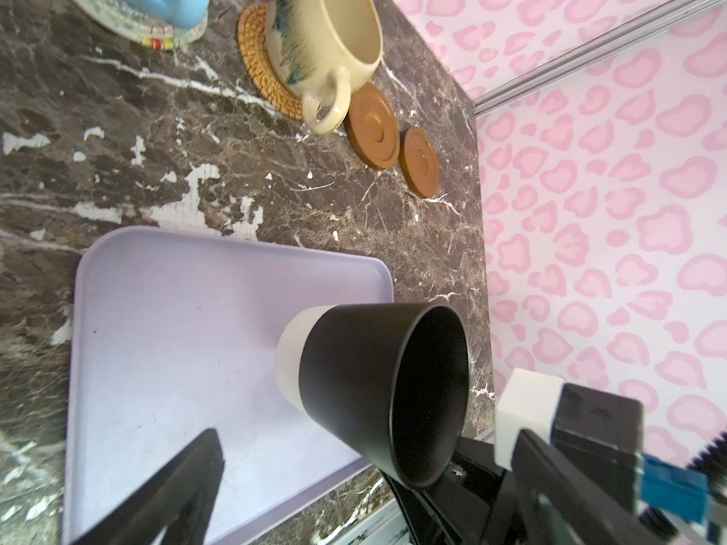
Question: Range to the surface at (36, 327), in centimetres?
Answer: 17.3

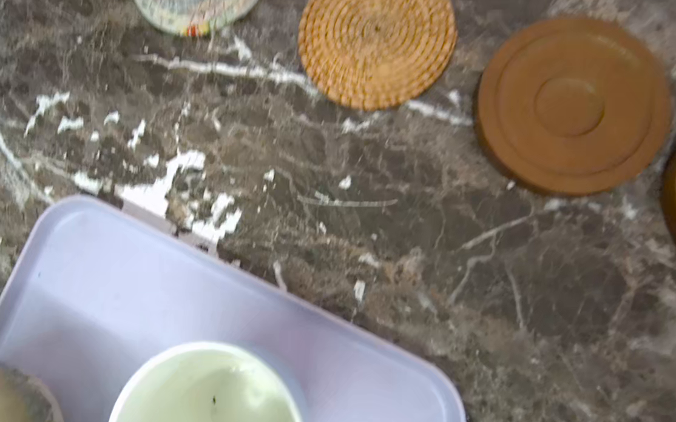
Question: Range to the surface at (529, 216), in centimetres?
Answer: 28.3

